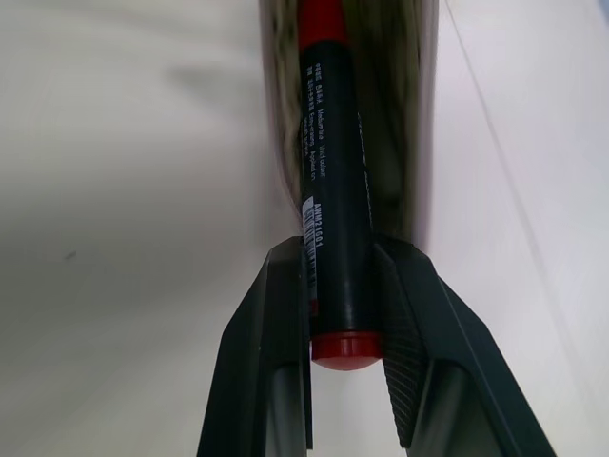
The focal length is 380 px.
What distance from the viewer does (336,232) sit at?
9.2 centimetres

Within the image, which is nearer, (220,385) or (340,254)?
(220,385)

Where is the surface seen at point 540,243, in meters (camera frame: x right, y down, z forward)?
(0.193, 0.012, 0.300)

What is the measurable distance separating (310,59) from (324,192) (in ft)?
0.151

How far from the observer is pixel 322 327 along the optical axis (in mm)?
83

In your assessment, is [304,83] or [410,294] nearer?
[410,294]

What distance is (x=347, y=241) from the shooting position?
91mm

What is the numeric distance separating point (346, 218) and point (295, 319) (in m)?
0.037

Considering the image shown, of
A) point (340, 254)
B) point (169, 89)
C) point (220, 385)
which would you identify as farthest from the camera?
point (169, 89)

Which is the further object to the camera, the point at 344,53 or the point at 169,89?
the point at 169,89

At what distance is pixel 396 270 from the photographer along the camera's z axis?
7.5 cm

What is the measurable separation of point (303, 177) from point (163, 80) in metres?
0.106

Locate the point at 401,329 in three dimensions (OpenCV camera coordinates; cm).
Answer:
(1.8, 1.9, 6.8)

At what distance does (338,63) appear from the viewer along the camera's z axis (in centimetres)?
11.4

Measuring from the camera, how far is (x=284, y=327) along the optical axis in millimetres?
64

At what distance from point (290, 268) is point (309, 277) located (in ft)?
0.046

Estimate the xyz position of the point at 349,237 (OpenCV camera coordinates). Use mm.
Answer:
(12, 2, 91)

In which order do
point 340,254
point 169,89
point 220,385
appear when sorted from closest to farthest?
point 220,385 → point 340,254 → point 169,89

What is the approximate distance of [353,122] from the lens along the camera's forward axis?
0.356ft

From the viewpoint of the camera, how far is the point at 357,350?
0.079m

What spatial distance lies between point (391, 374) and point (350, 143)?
0.199 ft

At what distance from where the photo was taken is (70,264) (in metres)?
0.134

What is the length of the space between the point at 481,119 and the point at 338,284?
0.287 metres
